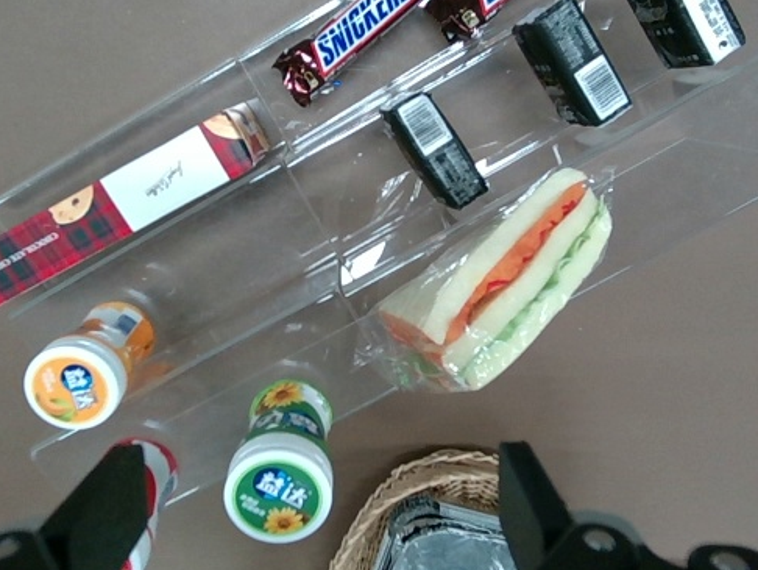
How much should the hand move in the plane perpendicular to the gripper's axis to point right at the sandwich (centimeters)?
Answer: 6.4 centimeters right and 0.7 centimeters up
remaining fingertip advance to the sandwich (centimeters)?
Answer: 13.2 centimeters
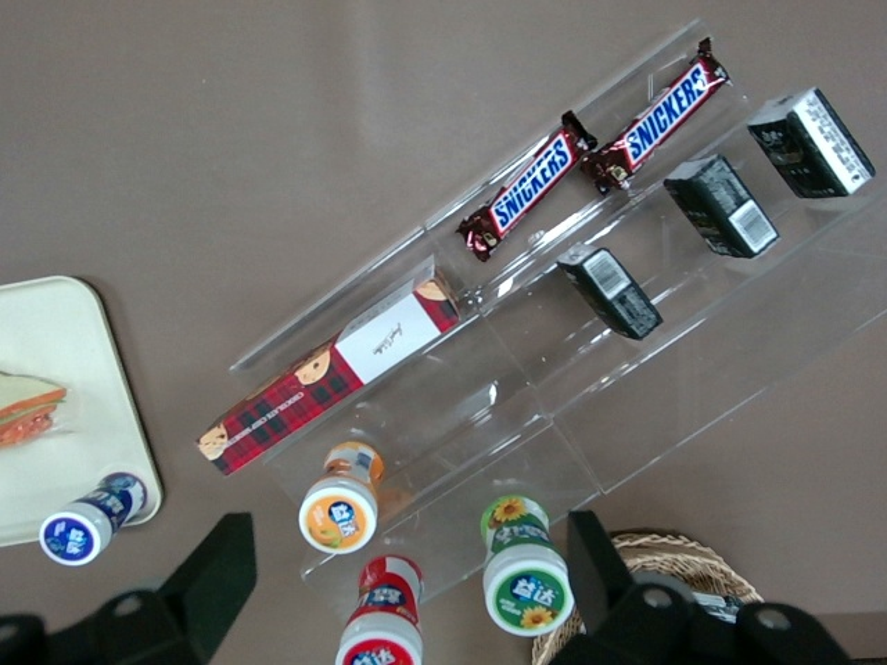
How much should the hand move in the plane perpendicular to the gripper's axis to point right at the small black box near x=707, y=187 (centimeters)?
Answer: 18.2 centimeters right and 12.4 centimeters up
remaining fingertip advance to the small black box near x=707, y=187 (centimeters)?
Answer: 22.1 centimeters
